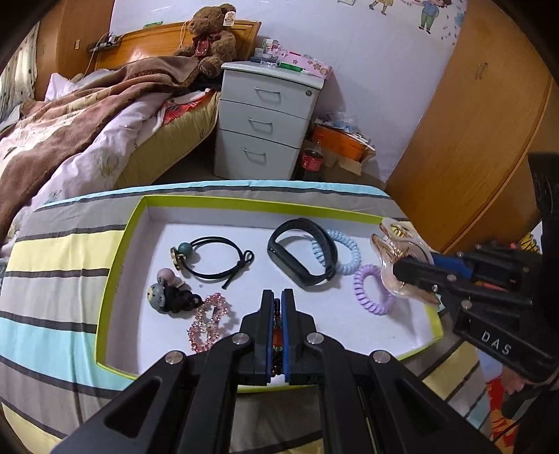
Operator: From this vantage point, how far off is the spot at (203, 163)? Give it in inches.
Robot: 42.4 inches.
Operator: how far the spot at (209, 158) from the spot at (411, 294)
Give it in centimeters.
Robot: My estimate is 119.4 centimeters.
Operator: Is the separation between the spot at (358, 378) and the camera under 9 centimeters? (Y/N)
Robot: Y
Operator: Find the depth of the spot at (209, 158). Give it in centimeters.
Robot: Approximately 110.8 centimeters.
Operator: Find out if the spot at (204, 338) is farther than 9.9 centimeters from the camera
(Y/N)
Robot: Y
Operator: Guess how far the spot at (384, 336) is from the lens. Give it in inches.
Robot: That's 6.7 inches.
